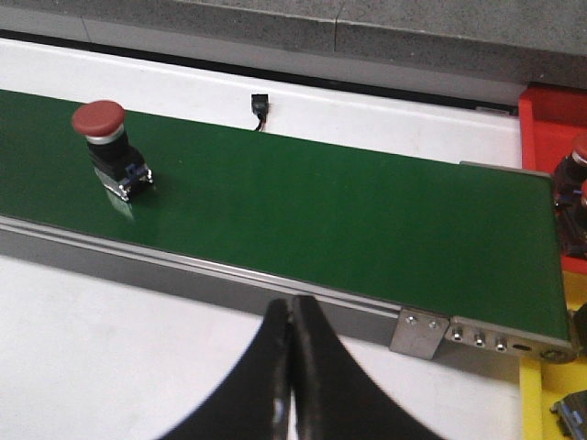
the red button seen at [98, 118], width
0.04 m
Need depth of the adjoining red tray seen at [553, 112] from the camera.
0.52 m
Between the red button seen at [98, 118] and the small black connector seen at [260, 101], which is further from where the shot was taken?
the small black connector
